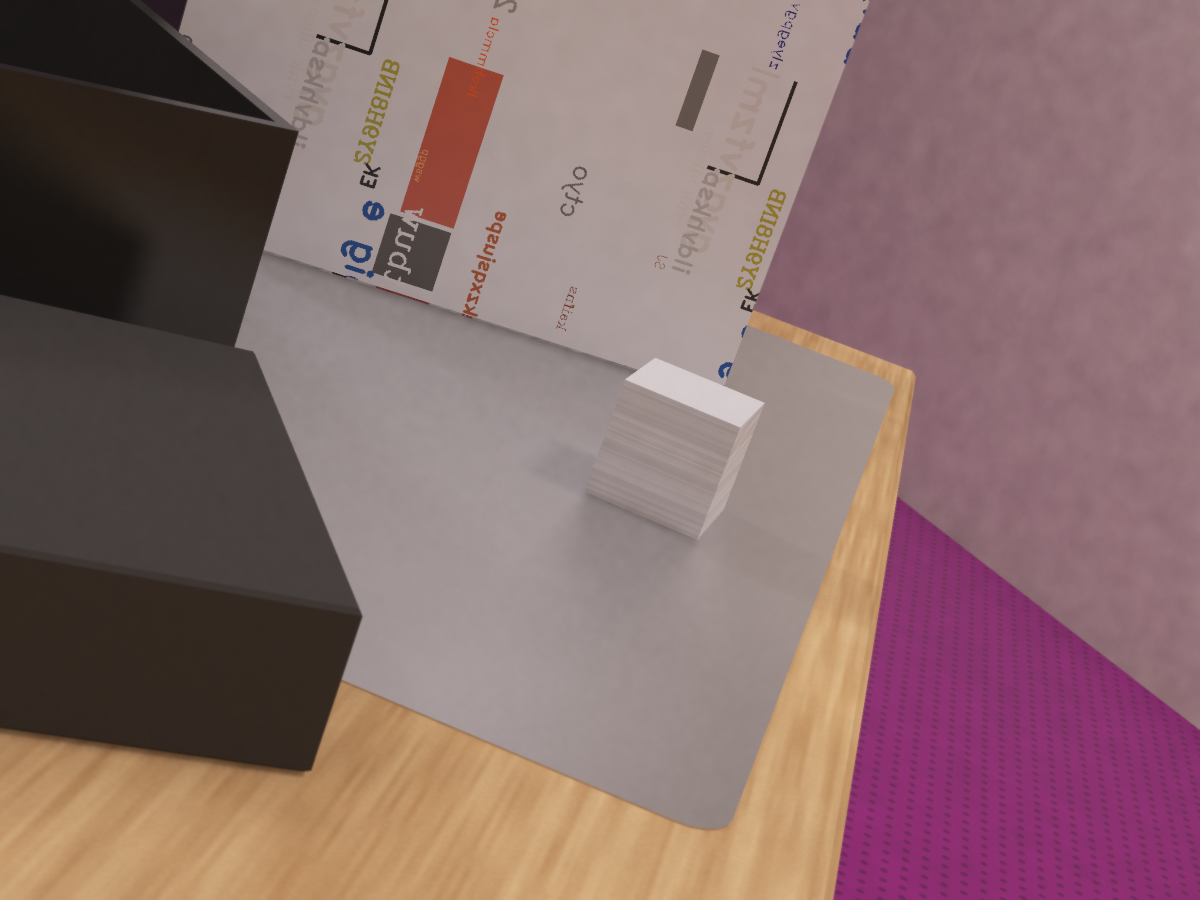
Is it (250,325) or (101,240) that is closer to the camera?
(101,240)

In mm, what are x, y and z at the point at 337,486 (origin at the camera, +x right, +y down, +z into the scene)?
(-55, 8, 438)

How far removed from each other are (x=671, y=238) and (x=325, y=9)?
0.374 ft

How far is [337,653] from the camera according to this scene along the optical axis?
1.030 feet

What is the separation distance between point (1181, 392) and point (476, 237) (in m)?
2.95

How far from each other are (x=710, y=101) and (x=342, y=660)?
299 mm

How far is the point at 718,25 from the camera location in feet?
1.87

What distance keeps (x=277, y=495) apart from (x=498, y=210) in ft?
0.83

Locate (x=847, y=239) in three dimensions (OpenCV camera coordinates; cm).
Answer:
(48.7, -41.5, 411.4)

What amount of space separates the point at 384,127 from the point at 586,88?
57 mm

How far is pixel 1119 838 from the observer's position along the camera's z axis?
2.76 metres

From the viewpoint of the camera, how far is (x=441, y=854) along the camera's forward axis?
313 millimetres

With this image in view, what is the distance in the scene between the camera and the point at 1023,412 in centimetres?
366.0

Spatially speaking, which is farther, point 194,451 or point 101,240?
point 101,240

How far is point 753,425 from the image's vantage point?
498 mm

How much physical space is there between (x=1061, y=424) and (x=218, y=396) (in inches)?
130.61

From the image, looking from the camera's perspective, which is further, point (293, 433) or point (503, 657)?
point (293, 433)

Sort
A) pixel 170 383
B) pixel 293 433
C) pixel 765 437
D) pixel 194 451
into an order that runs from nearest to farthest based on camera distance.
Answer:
pixel 194 451, pixel 170 383, pixel 293 433, pixel 765 437

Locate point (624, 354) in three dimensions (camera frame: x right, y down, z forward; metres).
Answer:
(0.007, -0.027, 0.599)

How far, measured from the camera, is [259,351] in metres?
0.50

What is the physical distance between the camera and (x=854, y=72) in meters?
4.16

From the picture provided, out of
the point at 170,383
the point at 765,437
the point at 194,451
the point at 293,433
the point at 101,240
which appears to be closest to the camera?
the point at 194,451

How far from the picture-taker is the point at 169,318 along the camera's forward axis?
43.2 centimetres
